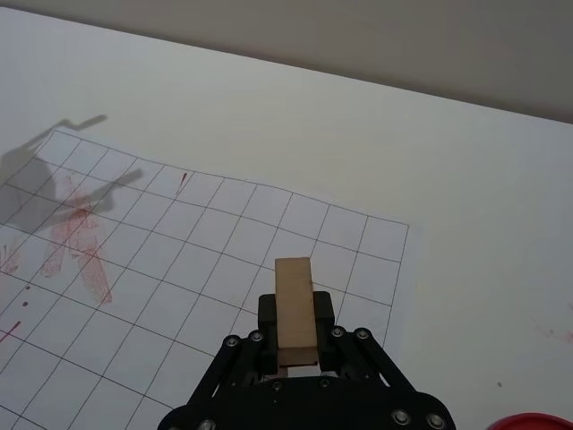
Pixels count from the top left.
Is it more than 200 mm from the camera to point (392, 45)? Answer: Yes.
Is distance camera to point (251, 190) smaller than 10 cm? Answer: No.
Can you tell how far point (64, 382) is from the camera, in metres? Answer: 0.194 m.
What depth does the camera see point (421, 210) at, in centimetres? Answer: 23.0 cm.
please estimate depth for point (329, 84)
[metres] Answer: 0.295 m.
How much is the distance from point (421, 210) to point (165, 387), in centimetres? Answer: 18.5 cm.
